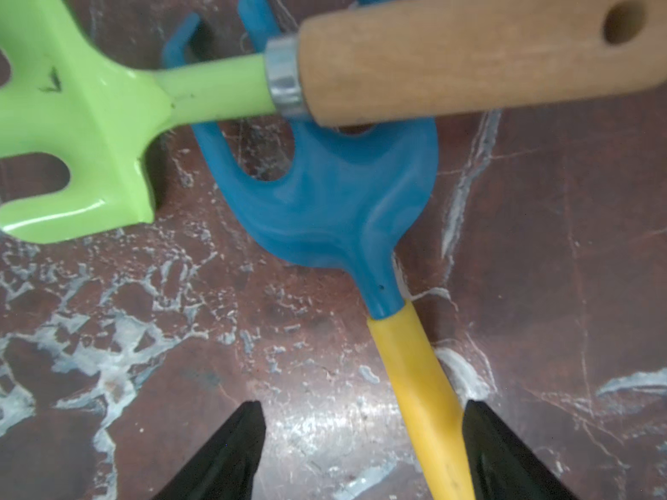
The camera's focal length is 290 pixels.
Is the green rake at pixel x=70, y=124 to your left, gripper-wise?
yes
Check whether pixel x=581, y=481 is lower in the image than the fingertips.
yes
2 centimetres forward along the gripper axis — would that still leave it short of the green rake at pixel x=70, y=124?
yes
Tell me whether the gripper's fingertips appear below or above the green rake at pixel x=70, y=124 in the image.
below
